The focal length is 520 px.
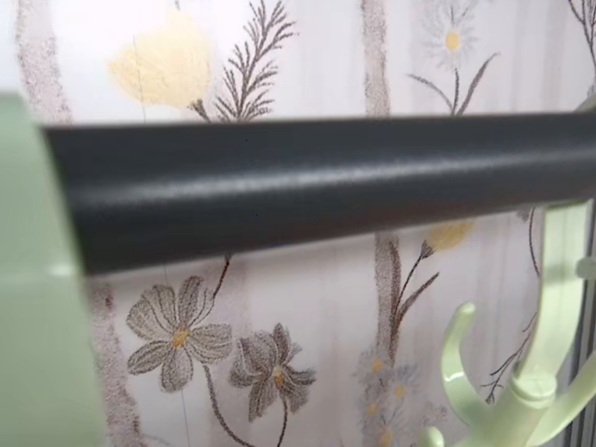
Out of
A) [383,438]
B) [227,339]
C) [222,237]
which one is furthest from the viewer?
[383,438]

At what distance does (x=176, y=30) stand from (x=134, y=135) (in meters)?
0.411

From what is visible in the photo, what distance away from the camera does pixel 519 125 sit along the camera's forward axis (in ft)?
0.324

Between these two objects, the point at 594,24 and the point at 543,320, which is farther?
the point at 594,24

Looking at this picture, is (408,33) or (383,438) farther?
(383,438)

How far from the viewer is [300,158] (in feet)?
0.271

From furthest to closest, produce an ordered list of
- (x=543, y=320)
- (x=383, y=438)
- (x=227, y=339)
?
(x=383, y=438) > (x=227, y=339) > (x=543, y=320)

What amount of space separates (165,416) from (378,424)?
0.870 ft

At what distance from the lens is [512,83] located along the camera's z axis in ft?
2.116

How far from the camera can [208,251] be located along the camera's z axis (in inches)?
3.18

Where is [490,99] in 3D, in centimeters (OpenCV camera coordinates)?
(23.9, -14.1, 63.3)

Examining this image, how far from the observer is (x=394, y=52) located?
559 mm

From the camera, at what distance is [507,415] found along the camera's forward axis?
164mm

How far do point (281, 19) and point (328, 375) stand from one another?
1.138 ft

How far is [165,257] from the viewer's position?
7.8cm

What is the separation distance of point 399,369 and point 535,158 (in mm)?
574

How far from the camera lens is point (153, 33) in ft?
1.482

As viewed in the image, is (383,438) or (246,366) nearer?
(246,366)

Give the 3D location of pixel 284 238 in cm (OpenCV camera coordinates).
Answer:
(-0.1, 0.3, 8.5)

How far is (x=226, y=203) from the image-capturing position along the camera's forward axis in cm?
7.7

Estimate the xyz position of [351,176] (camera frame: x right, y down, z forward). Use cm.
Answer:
(0.9, -0.7, 8.5)

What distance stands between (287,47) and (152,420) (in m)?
0.348

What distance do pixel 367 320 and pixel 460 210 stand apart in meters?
0.521
